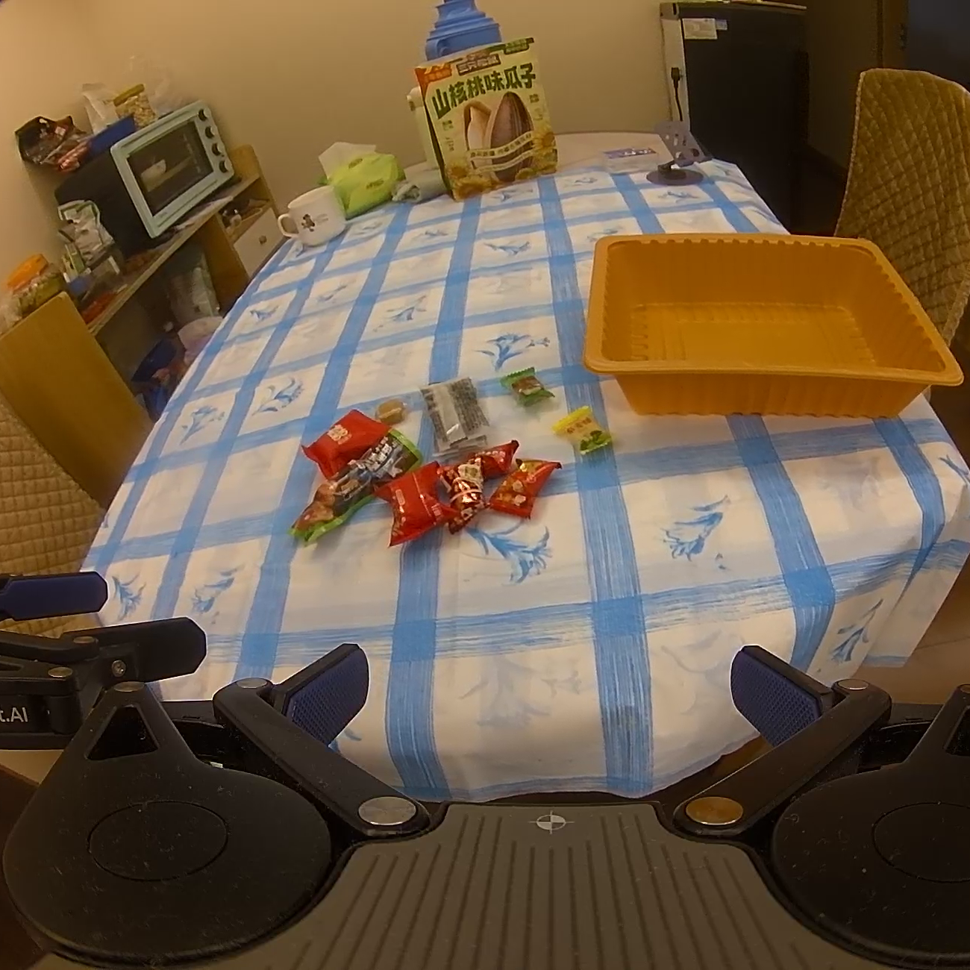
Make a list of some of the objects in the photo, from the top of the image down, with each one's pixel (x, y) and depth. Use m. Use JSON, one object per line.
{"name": "black refrigerator", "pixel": [737, 73], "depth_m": 0.893}
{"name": "green tissue pack", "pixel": [368, 181], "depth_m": 0.831}
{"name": "white mug", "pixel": [316, 216], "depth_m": 0.758}
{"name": "orange plastic bin", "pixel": [692, 324], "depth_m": 0.478}
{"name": "green candy packet", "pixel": [528, 389], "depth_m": 0.433}
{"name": "clear plastic snack packet", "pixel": [455, 412], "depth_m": 0.420}
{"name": "red snack packet", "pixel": [345, 442], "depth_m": 0.419}
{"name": "red snack packet", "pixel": [465, 483], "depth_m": 0.375}
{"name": "red snack packet", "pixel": [515, 495], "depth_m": 0.372}
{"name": "red snack packet", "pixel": [412, 497], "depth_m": 0.362}
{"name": "green candy packet", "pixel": [336, 499], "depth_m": 0.386}

